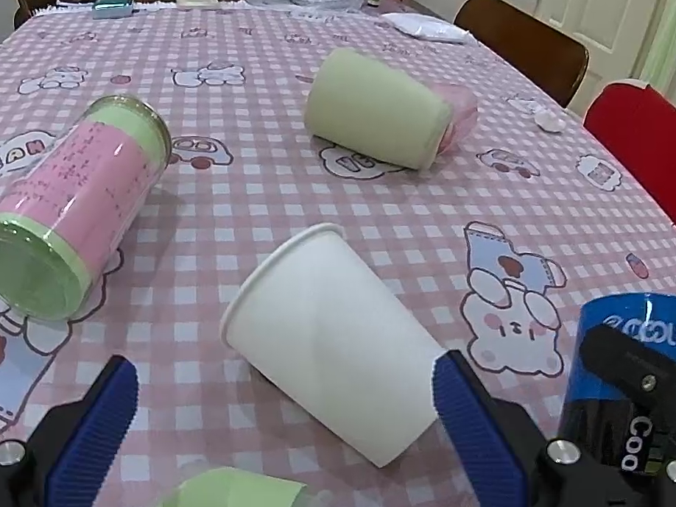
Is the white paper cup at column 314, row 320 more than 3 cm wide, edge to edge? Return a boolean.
true
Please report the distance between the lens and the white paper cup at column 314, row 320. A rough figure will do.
16 cm
